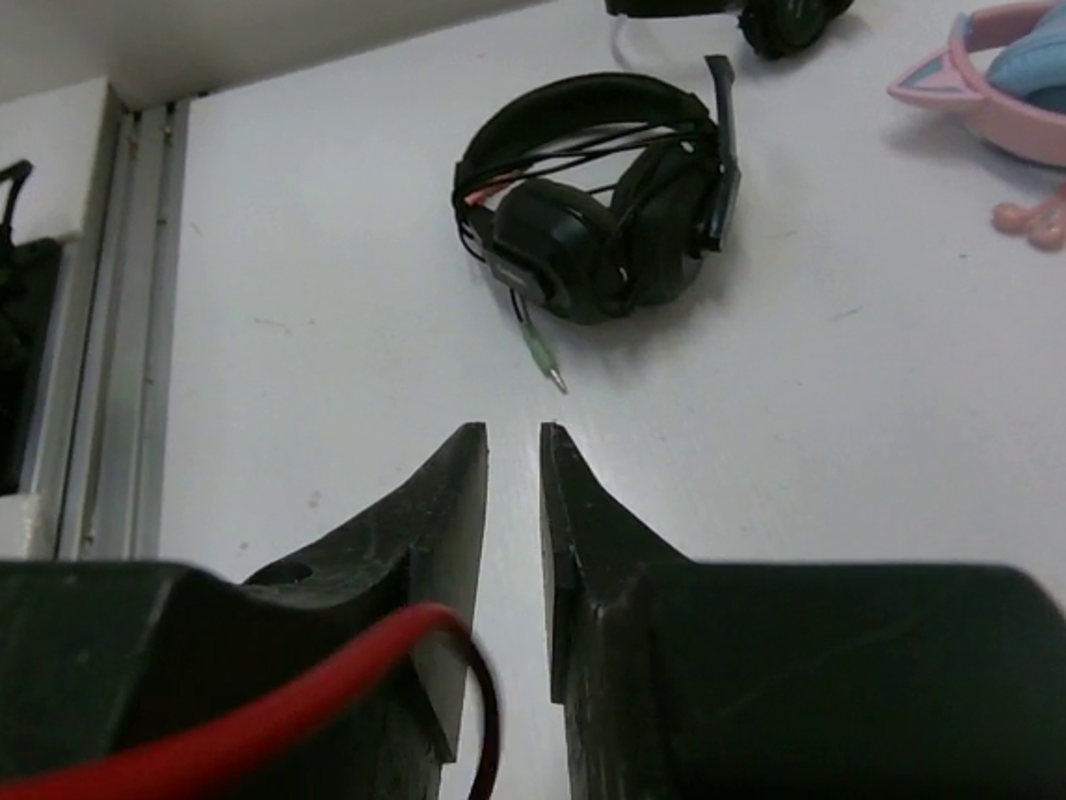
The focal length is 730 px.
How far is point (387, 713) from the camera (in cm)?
6.3
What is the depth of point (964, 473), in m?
0.33
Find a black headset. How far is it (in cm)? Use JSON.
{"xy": [590, 261], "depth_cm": 35.4}
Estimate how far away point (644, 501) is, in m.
0.35
